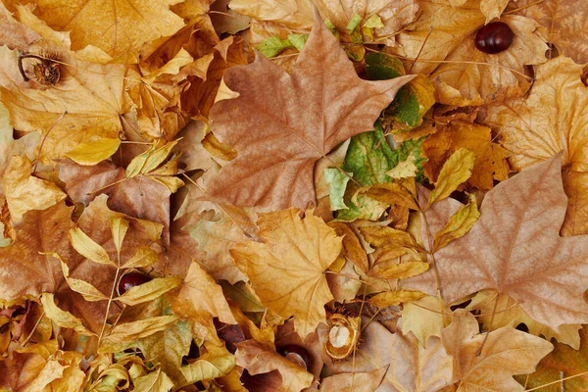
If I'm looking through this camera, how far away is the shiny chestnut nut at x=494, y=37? Maybe 63.4 centimetres.
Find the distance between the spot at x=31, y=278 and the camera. 68.0 centimetres.
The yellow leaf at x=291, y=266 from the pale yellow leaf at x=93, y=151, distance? About 18.6 centimetres apart.
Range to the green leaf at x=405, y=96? The depth is 64.1 centimetres.
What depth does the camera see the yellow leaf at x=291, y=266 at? About 64.6 centimetres from the camera.
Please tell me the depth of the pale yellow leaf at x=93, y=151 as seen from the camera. 66.6 centimetres or so.
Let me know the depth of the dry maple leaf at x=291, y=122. About 63.1 centimetres.
